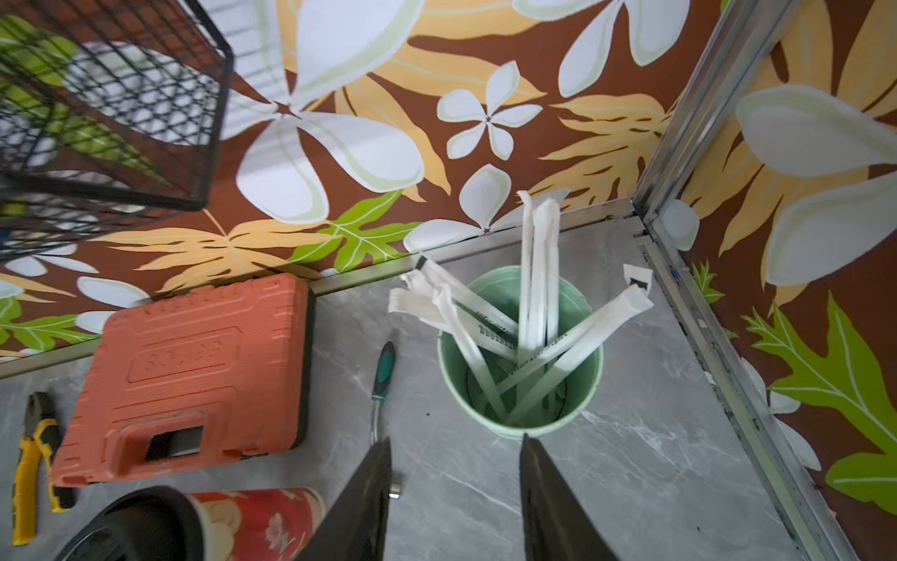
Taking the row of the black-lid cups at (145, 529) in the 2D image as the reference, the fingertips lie above it.
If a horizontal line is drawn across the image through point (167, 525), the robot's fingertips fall above it.
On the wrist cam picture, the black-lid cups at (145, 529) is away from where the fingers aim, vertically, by 101 millimeters down.
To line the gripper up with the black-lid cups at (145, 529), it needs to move 164 millimeters left.
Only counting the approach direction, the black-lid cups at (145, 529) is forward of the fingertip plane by 32 millimeters.
